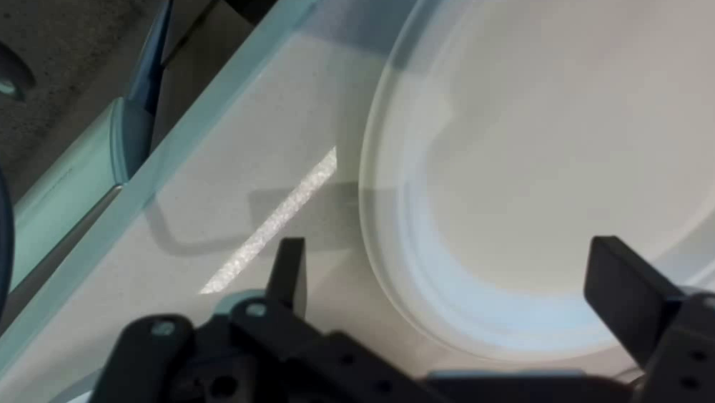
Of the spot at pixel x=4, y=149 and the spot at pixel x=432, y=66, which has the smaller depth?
The spot at pixel x=432, y=66
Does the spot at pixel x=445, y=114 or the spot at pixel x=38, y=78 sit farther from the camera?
The spot at pixel x=38, y=78
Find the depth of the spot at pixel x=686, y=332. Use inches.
About 3.9 inches
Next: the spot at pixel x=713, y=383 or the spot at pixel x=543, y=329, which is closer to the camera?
The spot at pixel x=713, y=383
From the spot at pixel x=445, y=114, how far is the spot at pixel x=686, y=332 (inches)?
About 4.4 inches
